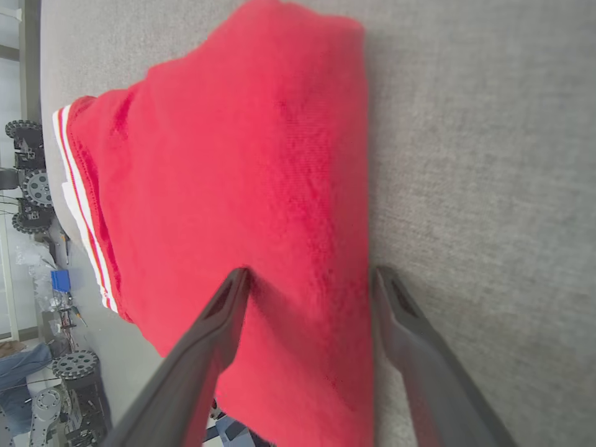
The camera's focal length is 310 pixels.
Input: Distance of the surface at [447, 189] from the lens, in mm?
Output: 83 mm
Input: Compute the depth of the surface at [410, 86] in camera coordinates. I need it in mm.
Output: 87 mm
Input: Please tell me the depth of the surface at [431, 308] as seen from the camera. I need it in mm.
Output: 91 mm
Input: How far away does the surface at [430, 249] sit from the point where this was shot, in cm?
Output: 8.9 cm
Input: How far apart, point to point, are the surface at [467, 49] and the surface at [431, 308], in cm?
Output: 7.2 cm
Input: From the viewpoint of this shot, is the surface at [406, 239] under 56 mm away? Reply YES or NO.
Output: NO
